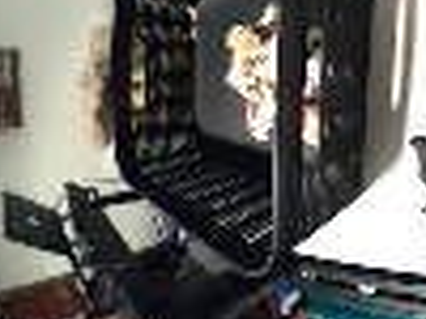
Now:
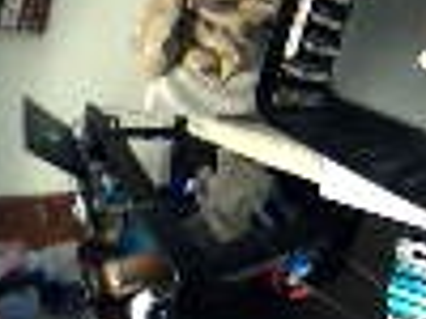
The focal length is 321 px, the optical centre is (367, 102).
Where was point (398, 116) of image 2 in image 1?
[249, 142]
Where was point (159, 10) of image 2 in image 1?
[87, 84]
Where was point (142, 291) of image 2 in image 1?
out of view
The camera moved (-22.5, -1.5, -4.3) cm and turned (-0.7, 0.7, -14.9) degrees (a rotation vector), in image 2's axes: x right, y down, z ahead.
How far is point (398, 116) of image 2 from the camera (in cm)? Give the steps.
Match in image 1: (249, 142)
Lens distortion: too large to triangulate
Depth ≈ 47.5 cm
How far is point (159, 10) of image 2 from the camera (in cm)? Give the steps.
Match in image 1: (87, 84)
Lens distortion: too large to triangulate
Depth ≈ 84.0 cm
